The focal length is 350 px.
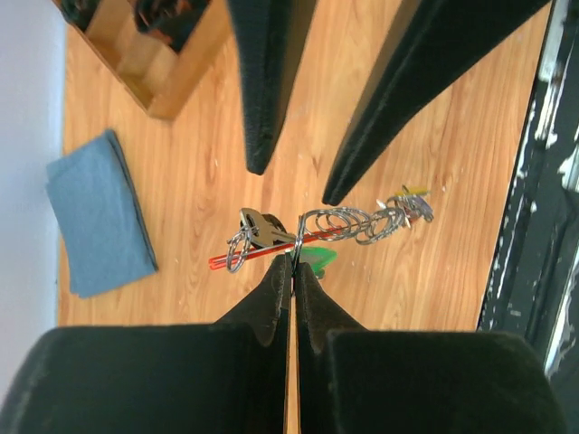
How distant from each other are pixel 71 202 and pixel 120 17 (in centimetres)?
31.2

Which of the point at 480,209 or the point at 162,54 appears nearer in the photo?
the point at 480,209

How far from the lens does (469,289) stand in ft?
1.183

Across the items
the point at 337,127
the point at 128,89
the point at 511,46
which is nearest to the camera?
the point at 511,46

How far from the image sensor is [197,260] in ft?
1.699

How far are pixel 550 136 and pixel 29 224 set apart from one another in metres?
0.789

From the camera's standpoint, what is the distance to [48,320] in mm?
698

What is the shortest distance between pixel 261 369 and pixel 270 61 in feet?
0.177

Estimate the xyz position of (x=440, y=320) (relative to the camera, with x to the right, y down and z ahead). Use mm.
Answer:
(155, 107, 376)

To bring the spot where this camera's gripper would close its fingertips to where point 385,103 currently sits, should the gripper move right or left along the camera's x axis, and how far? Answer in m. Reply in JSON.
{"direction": "right", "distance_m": 0.018}

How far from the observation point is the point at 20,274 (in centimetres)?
63.8

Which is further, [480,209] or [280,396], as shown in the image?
[480,209]

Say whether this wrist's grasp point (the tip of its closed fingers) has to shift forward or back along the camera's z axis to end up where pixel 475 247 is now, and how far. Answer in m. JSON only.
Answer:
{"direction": "forward", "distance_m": 0.206}

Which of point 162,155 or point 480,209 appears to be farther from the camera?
point 162,155

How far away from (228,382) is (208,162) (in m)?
0.483

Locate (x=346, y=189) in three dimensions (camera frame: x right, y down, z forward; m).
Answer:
(0.013, -0.008, 0.092)

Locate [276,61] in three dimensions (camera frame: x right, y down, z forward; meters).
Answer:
(-0.004, -0.030, 0.067)

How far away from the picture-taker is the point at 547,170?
32.4cm

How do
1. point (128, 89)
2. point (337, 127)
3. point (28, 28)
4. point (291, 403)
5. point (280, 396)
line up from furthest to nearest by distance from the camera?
point (28, 28) > point (128, 89) > point (337, 127) > point (291, 403) > point (280, 396)

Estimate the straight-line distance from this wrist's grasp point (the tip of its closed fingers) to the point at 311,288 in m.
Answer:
0.045

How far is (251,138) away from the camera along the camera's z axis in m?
0.085

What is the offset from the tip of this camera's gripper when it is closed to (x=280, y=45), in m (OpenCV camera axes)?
(-0.002, -0.051, -0.085)

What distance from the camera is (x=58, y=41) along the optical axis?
0.609 metres

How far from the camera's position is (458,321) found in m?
0.368

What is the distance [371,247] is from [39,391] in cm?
38.7

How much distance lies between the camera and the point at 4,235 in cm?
60.6

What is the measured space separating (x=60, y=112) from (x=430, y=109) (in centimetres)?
62.8
